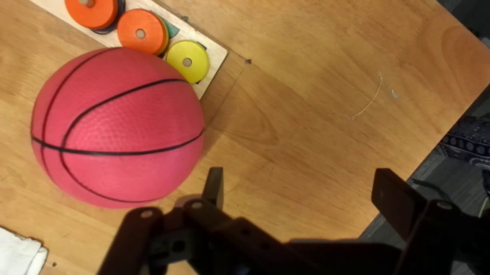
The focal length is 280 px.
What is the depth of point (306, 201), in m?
0.330
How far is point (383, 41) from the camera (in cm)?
27.9
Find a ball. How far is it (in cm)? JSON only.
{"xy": [118, 122], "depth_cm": 16.5}
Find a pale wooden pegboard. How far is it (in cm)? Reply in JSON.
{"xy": [213, 48], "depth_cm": 25.5}
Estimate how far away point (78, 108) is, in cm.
16.2
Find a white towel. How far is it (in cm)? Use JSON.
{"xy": [23, 252], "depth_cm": 30.8}
